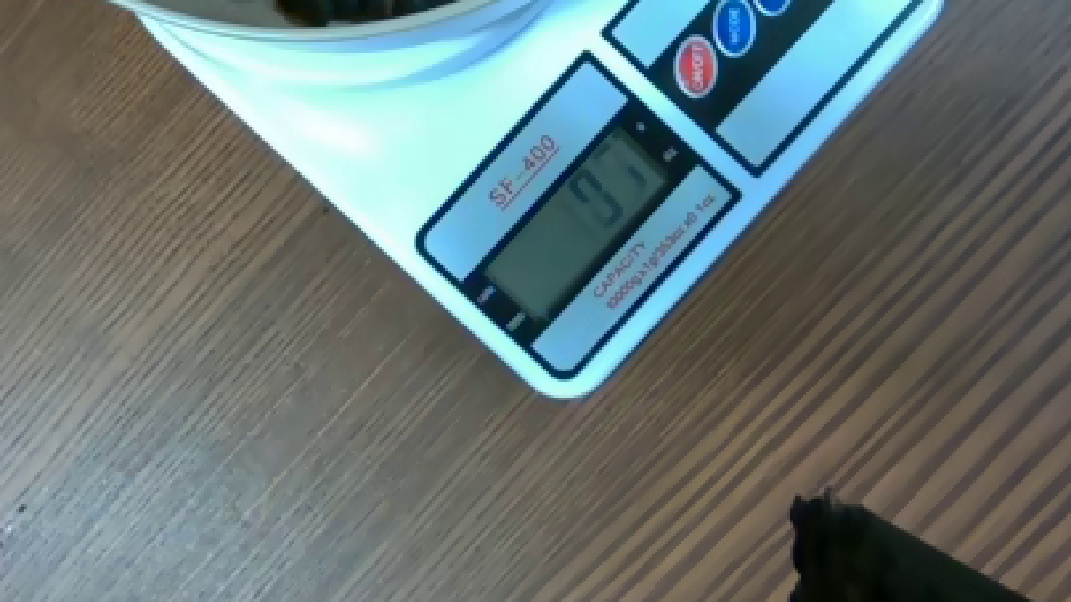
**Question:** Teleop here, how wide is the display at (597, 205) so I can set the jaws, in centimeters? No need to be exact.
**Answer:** 2 centimeters.

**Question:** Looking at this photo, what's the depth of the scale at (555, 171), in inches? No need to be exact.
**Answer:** 9 inches.

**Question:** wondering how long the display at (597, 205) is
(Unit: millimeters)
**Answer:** 51 millimeters.

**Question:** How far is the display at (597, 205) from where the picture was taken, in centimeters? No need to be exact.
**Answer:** 22 centimeters.

